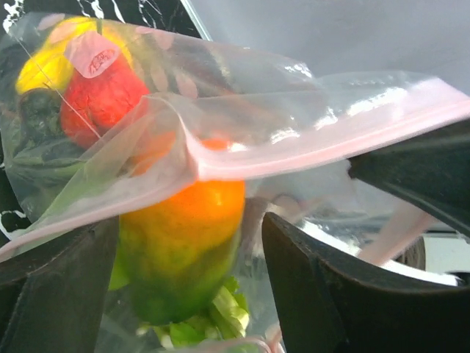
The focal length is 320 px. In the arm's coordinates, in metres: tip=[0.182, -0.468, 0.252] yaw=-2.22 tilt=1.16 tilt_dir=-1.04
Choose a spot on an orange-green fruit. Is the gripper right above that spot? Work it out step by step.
Orange-green fruit: pixel (181, 236)
Spot straight below the gripper: (188, 217)
Offset right in the picture ≈ -0.014 m
Offset up in the picture ≈ -0.008 m
Picture right, in the arm's axes = (cos(yaw), sin(yaw)) = (cos(-2.22), sin(-2.22)) = (-0.605, -0.797)
Picture up, in the arm's axes = (-sin(yaw), cos(yaw)) = (0.797, -0.605)
Move = offset right × picture right + offset up × picture up = -0.014 × (-0.605, -0.797) + (-0.008) × (0.797, -0.605) = (0.002, 0.016) m
Target = tip + move = (0.182, -0.468) + (0.002, 0.016) = (0.184, -0.452) m
Length of the move = √(0.002² + 0.016²) = 0.016 m
Lined up (within 0.02 m)? 0.016 < 0.02, so yes
